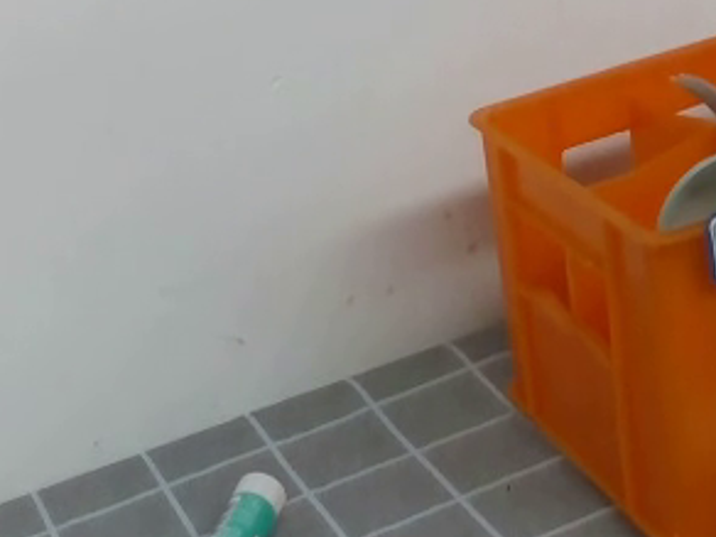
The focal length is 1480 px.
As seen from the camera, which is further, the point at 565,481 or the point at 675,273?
the point at 565,481

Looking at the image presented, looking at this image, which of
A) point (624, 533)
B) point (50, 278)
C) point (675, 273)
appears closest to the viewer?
point (675, 273)

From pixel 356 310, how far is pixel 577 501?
148mm

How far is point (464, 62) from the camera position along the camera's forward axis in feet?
2.096

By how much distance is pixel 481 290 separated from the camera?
68.8cm

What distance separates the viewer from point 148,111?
589 millimetres

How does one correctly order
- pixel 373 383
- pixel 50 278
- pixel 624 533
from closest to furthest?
pixel 624 533
pixel 50 278
pixel 373 383

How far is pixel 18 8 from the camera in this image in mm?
554

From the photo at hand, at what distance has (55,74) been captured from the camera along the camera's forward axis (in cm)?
56.8

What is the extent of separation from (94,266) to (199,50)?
9.7cm

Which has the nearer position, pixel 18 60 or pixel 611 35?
pixel 18 60

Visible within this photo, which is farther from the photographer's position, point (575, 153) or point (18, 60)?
point (575, 153)

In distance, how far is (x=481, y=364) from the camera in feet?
2.175

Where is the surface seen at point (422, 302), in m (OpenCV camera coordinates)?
(0.030, 0.016, 0.677)

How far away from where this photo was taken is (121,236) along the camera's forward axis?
1.984 feet

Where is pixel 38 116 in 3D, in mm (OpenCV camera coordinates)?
(-122, -58, 572)

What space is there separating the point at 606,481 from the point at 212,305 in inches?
7.31

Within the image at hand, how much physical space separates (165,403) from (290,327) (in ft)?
0.211

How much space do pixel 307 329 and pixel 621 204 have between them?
173 millimetres

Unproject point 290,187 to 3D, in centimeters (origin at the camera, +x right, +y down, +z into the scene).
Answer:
(-2.8, -3.4, 62.7)

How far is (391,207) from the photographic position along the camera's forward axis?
65.1 centimetres

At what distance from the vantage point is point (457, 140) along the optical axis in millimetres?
652

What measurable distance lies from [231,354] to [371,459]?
0.082 meters
